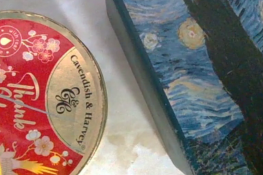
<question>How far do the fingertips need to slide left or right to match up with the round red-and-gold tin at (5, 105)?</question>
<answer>6.2 cm to the left.</answer>
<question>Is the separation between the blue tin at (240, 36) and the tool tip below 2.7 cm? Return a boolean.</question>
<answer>false</answer>
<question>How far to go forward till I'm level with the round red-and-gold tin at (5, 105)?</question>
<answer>Close to 3.9 cm.</answer>
